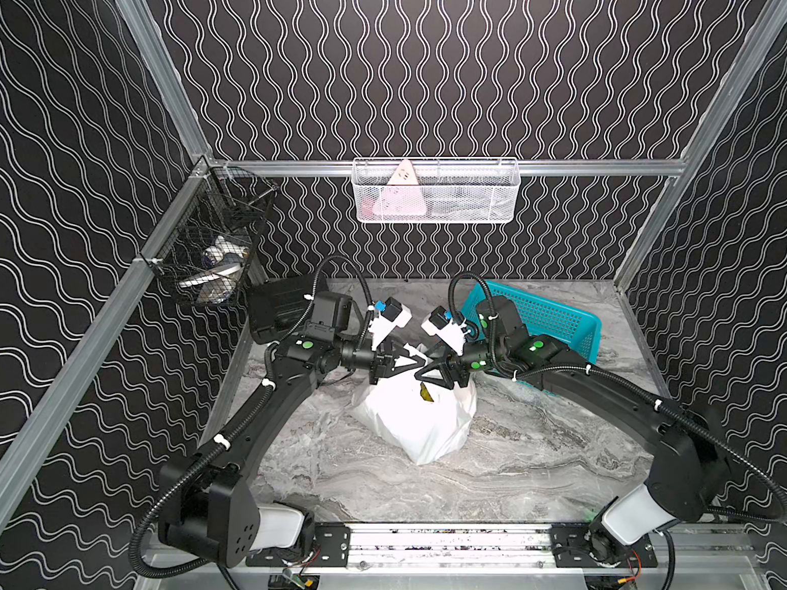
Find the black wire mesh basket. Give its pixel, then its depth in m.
(204, 251), 0.858 m
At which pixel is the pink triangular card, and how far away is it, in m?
(402, 195), 0.905 m
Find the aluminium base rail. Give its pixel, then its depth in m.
(373, 549), 0.770 m
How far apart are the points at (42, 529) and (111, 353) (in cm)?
25.9
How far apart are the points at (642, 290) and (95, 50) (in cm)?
138.5
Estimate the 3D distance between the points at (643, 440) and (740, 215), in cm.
62.1
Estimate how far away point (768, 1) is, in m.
0.709
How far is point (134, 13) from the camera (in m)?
0.699
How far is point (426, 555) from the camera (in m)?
0.752
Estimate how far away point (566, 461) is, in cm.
87.3
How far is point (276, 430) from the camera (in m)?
0.505
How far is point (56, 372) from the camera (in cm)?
56.2
